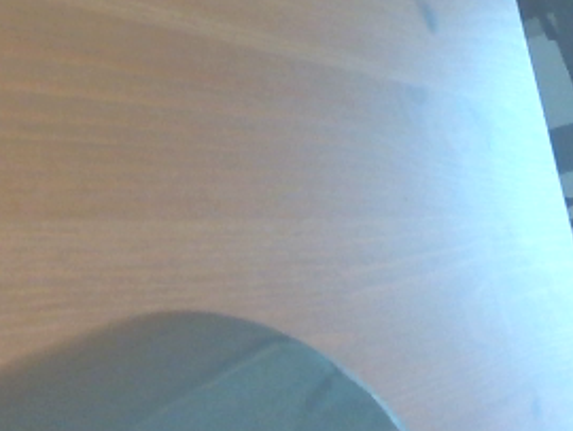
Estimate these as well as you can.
Give me the direct distance from the spot at pixel (x=102, y=64) to the spot at pixel (x=474, y=264). Give it in centimeters.

My estimate is 20.5cm.

Tell me the depth offset from the spot at pixel (x=126, y=313) to the spot at pixel (x=554, y=306). Give it in centimeters.

Close to 25.0cm.

Find the depth of the spot at pixel (x=410, y=355). Give it in centimeters.

It's 37.5cm away.

in the picture how much farther away the spot at pixel (x=474, y=264) is than the spot at pixel (x=298, y=226)
Give it in centimeters.

The spot at pixel (x=474, y=264) is 10.8cm farther back.

Distance from camera: which is greater, the spot at pixel (x=102, y=64) or the spot at pixel (x=493, y=126)?

The spot at pixel (x=493, y=126), it's more distant.

